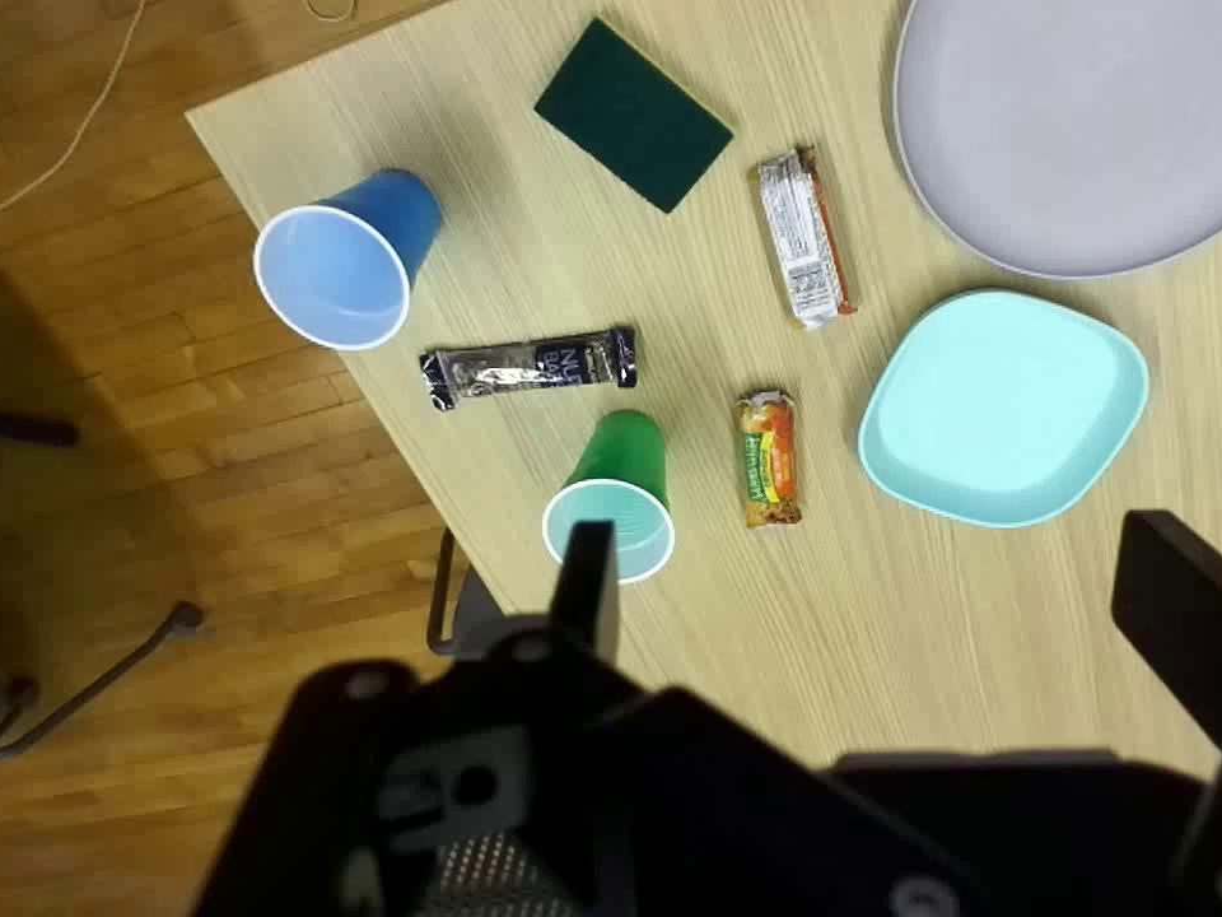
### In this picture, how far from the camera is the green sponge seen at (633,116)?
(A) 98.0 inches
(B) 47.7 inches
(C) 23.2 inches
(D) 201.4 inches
C

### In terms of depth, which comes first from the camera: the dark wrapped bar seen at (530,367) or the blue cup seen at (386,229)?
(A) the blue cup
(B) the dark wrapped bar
A

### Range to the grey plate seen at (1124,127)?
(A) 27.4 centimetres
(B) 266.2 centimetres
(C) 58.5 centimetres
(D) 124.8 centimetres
C

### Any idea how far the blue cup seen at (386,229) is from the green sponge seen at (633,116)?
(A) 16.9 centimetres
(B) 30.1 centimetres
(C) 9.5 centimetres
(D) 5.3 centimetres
A

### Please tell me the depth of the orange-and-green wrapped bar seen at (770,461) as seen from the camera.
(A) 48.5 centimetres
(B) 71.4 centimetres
B

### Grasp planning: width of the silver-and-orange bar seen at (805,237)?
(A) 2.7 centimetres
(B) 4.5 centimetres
B

